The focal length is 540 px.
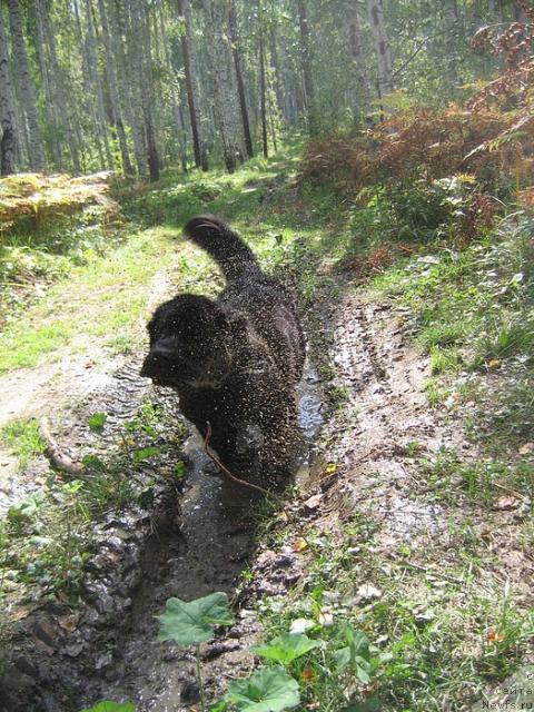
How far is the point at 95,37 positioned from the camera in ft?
101

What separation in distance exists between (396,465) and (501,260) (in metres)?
2.67

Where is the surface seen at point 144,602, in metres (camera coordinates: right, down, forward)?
(-0.71, 1.43, 3.15)

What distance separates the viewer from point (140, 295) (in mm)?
7672

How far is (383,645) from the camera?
217 cm

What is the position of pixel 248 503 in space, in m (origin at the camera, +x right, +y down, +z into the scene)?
(-0.14, 1.09, 4.01)

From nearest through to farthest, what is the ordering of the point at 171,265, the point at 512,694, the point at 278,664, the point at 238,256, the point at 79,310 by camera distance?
1. the point at 512,694
2. the point at 278,664
3. the point at 238,256
4. the point at 79,310
5. the point at 171,265

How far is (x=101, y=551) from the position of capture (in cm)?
324

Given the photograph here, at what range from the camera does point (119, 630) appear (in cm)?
294

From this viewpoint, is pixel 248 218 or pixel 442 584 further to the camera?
pixel 248 218

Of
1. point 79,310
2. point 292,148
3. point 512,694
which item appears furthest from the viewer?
point 292,148

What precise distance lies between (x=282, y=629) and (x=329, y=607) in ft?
0.79

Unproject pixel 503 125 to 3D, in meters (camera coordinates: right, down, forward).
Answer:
(3.01, -2.94, 6.91)

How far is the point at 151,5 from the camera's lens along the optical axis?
25672 mm

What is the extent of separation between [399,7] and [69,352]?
32.6 metres

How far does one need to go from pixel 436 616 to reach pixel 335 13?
94.8 feet

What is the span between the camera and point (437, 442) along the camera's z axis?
3416 mm

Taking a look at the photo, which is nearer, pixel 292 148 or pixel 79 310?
pixel 79 310

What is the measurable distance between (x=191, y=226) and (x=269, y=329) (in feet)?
3.91

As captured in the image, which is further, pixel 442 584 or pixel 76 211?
pixel 76 211

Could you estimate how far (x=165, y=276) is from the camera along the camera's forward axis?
859 centimetres

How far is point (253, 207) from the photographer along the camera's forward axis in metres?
13.4

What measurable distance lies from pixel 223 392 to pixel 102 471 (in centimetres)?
104
